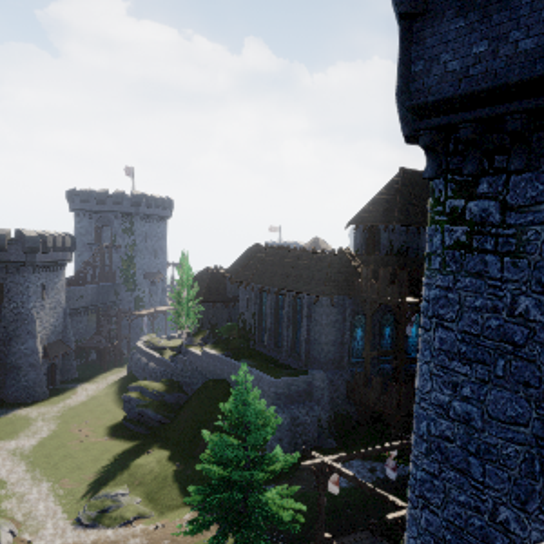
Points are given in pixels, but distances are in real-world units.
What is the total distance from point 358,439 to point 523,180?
1404 inches

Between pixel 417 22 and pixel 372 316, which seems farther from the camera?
pixel 372 316

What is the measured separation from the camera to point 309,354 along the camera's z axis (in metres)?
46.0

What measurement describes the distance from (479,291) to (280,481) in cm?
3133

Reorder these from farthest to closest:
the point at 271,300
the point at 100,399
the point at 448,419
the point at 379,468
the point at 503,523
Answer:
the point at 100,399 → the point at 271,300 → the point at 379,468 → the point at 448,419 → the point at 503,523

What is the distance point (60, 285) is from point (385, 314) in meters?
41.4

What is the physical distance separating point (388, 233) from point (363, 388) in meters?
15.4

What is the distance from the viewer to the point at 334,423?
43733mm

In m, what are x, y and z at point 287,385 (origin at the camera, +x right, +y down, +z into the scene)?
(1.37, 8.43, 42.15)

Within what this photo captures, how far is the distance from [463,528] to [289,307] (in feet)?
127

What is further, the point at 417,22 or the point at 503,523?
the point at 417,22

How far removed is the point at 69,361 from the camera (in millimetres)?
73225

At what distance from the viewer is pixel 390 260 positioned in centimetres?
4876

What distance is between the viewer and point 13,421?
5701 cm

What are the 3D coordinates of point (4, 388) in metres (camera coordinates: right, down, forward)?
(-26.83, 12.48, 64.17)

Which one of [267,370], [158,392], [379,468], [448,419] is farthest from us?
[158,392]

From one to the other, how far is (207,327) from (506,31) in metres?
58.9

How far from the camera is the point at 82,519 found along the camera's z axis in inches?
1436

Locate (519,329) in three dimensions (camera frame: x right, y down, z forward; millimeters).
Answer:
(4068, 944, 8920)

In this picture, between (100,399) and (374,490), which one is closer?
(374,490)

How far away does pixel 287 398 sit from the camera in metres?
42.2

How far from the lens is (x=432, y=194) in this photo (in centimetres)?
1098

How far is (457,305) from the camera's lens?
1015 centimetres
